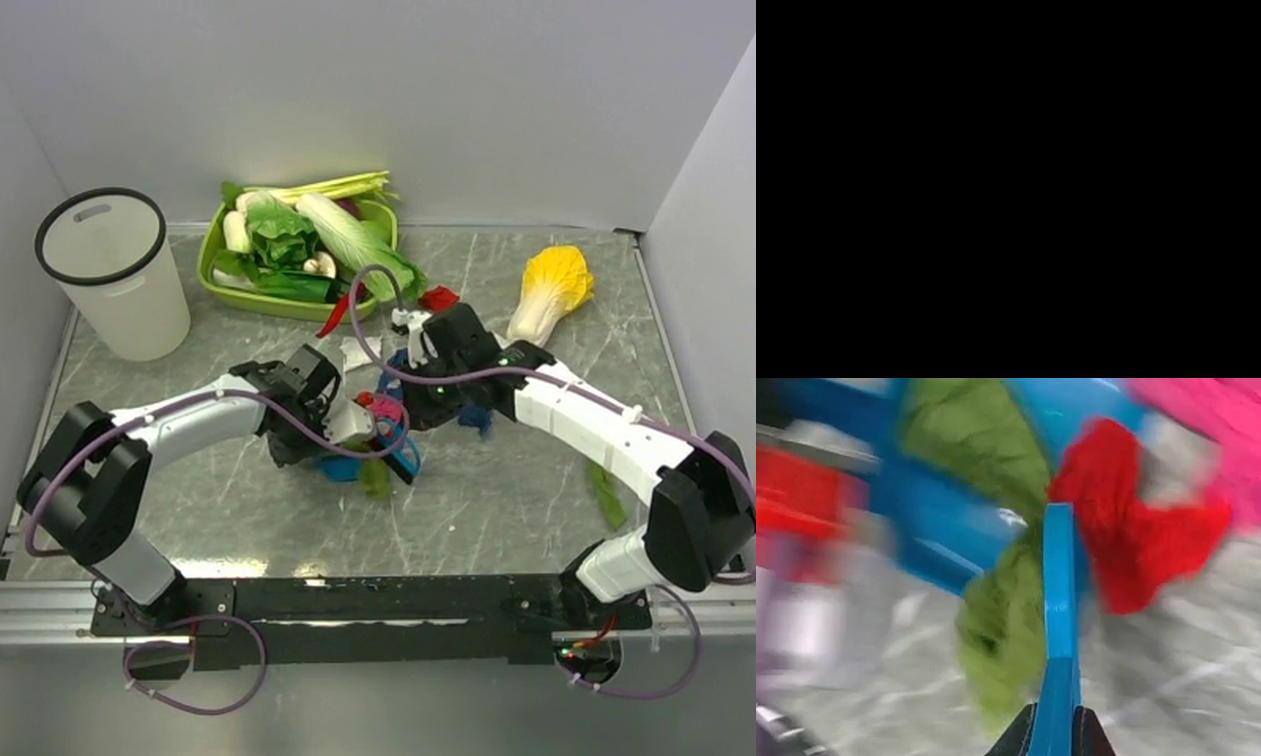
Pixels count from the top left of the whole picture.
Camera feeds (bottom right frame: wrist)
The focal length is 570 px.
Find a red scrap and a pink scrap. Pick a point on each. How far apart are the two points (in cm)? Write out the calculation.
Red scrap: at (1134, 522), depth: about 23.5 cm
Pink scrap: at (1242, 423), depth: about 21.8 cm
Difference across the image: about 5.3 cm
Depth difference = 23.5 - 21.8 = 1.7 cm
Distance = sqrt(difference across the image^2 + depth difference^2) = sqrt(5.3^2 + 1.7^2) = 5.6 cm
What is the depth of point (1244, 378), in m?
0.214
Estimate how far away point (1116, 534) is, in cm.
23.4
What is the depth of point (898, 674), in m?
0.311
